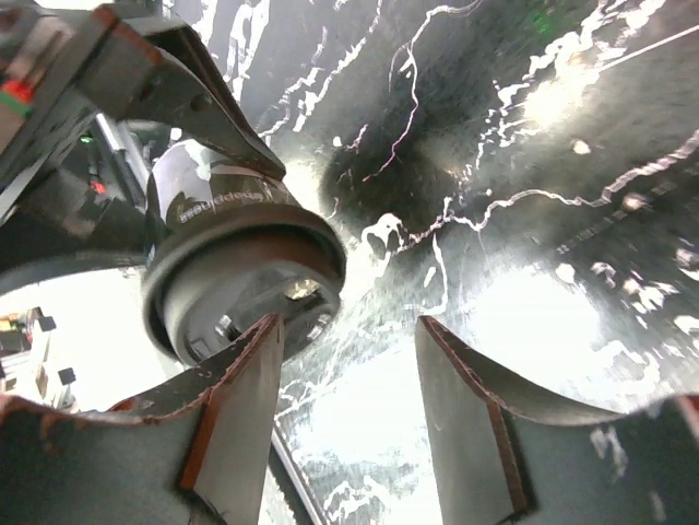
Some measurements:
Query: If I drew a straight line from the point at (122,168) to the point at (95,56), how long would it be in mm? Just the number.
Result: 378
Query: Please tell me the depth of the point at (270,96) as seen from the camera. I need it in mm. Just the number.
Result: 269
Query: Based on this photo, what's the distance between the point at (270,96) and the point at (125,33) in mm? Just the number.
Result: 170
Query: What's the as-the-crow-flies distance from the point at (239,237) to the point at (448,243) in mm? Just the number.
Result: 101
Query: Depth comparison between the point at (125,33) and the point at (122,168): which is farther?
Result: point at (122,168)
Query: Tell me by how much the point at (239,237) is farther from the camera than the point at (486,405). I need it in mm. Just the number.
Result: 82
